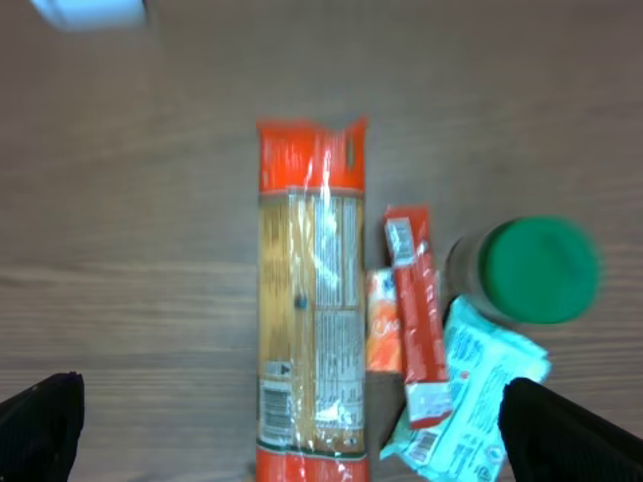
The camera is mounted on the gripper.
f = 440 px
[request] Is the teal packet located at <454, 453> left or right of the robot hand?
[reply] Easy: right.
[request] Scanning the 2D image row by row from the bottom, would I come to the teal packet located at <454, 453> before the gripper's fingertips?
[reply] Yes.
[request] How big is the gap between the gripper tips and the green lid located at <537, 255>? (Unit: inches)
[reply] 8.7 inches in a straight line.
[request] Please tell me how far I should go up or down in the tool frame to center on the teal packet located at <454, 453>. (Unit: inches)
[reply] Move 7.7 inches down.
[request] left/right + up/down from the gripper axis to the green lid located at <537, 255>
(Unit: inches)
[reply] You'd move 5.7 inches right and 1.8 inches down.
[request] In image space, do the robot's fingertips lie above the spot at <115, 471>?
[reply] Yes.
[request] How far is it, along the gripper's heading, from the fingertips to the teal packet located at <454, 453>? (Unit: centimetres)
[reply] Estimated 14.6 centimetres.
